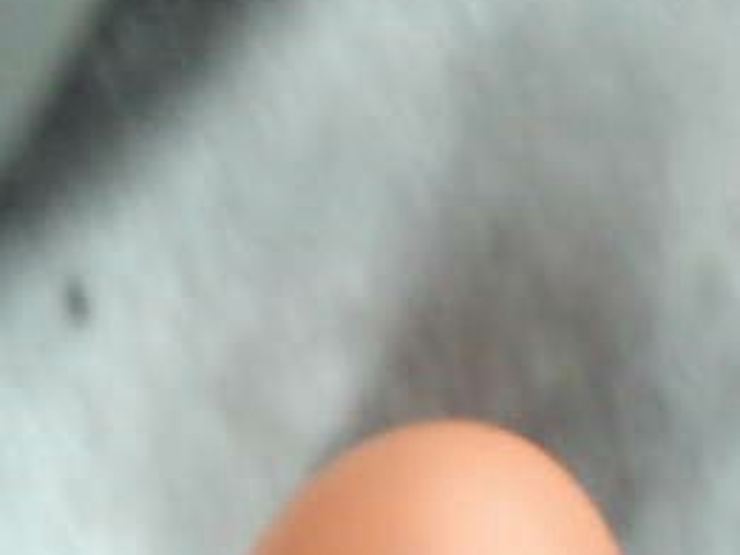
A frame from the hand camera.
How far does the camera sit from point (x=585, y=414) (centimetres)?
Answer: 13.7 centimetres.
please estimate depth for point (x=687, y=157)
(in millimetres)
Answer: 135 millimetres.
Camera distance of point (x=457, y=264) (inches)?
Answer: 5.5 inches.
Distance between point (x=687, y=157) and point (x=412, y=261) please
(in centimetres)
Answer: 3.1 centimetres.
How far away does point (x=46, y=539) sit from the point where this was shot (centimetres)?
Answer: 14.8 centimetres.
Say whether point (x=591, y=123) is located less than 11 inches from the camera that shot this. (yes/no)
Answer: Yes.
